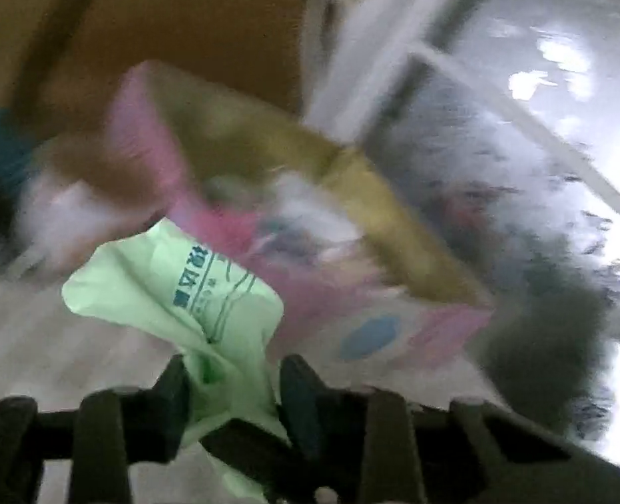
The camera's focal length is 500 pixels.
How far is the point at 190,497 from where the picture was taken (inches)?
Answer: 7.7 in
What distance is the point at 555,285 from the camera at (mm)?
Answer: 558 mm
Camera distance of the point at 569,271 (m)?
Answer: 0.548 m
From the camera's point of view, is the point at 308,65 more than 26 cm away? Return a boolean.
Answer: true
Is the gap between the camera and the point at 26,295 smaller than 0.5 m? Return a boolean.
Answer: true
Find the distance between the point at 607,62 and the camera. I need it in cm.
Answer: 50.3 cm
